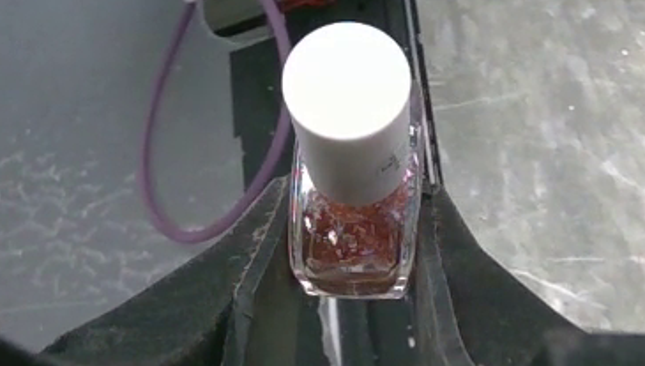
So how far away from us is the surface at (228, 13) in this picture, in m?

0.539 m

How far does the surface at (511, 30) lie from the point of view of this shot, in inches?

18.0 in

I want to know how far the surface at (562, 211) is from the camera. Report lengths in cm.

41.4 cm

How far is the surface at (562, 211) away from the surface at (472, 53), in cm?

11.4 cm

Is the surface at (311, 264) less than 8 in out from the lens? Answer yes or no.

yes

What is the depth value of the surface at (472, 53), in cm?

46.4 cm

